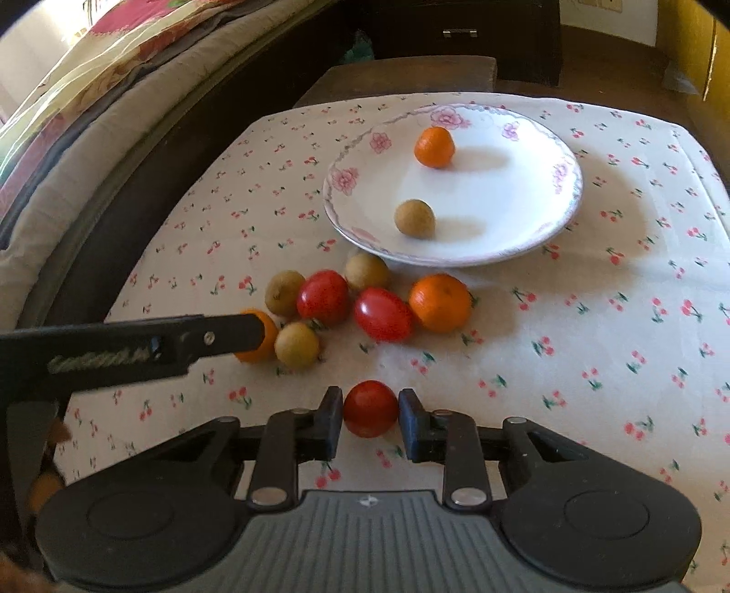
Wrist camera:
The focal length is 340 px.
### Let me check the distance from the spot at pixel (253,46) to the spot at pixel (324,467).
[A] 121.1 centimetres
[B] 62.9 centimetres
B

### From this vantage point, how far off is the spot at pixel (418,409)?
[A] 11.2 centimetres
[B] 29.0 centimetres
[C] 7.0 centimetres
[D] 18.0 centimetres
A

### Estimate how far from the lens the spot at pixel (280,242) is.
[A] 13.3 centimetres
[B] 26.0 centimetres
B

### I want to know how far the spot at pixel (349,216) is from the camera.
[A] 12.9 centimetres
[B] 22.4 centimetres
B

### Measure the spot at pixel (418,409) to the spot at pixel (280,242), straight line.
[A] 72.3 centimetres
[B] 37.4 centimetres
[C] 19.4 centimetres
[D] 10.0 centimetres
C

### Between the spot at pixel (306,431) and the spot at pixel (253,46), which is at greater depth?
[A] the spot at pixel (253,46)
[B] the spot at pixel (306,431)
A

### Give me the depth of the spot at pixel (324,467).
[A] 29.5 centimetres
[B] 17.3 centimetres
B

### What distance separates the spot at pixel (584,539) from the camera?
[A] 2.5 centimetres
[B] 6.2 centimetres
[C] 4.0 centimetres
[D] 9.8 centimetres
C

